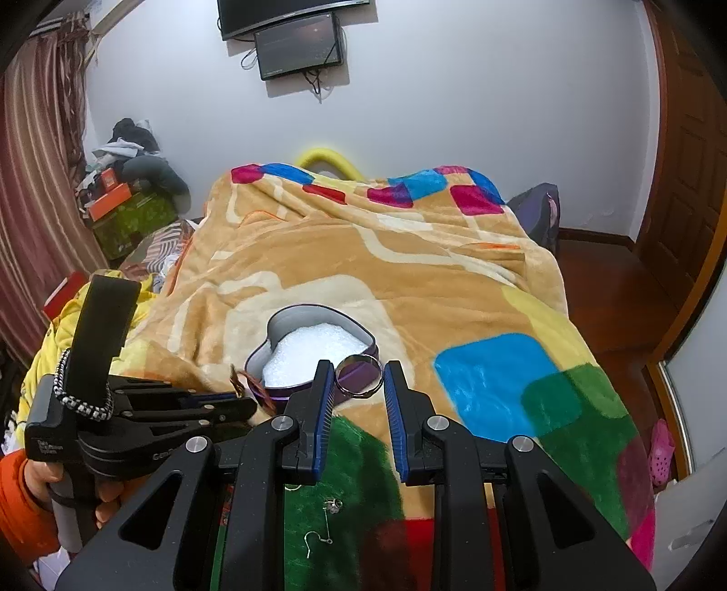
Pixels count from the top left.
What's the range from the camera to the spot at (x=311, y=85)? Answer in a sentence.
The camera sees the spot at (x=311, y=85) at a depth of 103.6 centimeters.
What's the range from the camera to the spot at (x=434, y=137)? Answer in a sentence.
The camera sees the spot at (x=434, y=137) at a depth of 114.6 centimeters.
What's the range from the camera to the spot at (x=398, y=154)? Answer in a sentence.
The camera sees the spot at (x=398, y=154) at a depth of 123.4 centimeters.
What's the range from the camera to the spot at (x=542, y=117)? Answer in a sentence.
The camera sees the spot at (x=542, y=117) at a depth of 93.2 centimeters.
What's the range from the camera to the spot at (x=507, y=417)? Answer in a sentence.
The camera sees the spot at (x=507, y=417) at a depth of 16.4 centimeters.
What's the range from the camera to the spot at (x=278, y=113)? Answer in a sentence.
The camera sees the spot at (x=278, y=113) at a depth of 114.4 centimeters.
